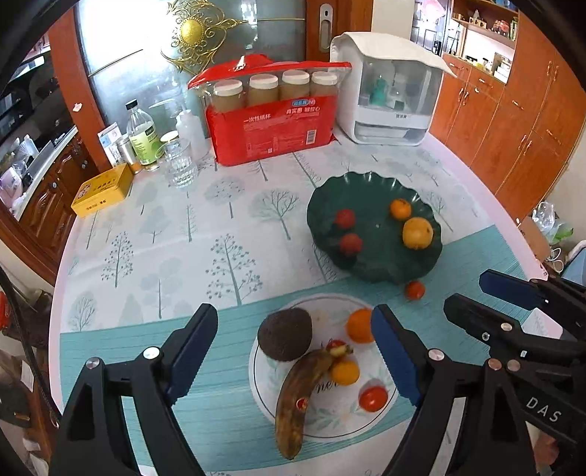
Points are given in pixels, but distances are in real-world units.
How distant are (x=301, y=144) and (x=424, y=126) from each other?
34.2 cm

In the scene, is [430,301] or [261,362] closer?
[261,362]

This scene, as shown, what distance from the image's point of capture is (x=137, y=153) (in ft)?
1.474

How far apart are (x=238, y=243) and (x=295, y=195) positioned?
0.474 ft

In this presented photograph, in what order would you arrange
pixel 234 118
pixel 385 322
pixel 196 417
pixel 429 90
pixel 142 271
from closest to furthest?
pixel 385 322
pixel 196 417
pixel 142 271
pixel 234 118
pixel 429 90

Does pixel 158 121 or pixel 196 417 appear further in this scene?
pixel 158 121

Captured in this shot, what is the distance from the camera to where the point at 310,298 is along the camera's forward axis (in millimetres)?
308

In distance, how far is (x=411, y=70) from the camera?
0.378 m

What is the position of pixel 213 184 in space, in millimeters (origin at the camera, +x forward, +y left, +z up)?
(450, 167, 114)

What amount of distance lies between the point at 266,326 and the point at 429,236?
273mm

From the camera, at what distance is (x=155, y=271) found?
328 mm

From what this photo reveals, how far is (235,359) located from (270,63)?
496 mm

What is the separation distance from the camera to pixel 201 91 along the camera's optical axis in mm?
326

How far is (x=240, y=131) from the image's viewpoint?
0.409 metres

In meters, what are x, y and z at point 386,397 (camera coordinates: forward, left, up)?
(0.205, -0.112, -0.189)

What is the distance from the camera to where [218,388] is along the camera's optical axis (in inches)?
9.08

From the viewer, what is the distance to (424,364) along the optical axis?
0.063 metres

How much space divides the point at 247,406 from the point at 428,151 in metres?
0.726

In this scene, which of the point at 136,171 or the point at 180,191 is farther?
the point at 136,171

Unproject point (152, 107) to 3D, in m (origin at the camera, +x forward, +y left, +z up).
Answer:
(0.418, 0.344, 0.327)

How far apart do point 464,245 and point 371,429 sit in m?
0.369

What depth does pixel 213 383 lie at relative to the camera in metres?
0.234

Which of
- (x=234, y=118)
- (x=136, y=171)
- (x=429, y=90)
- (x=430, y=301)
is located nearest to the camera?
(x=430, y=301)
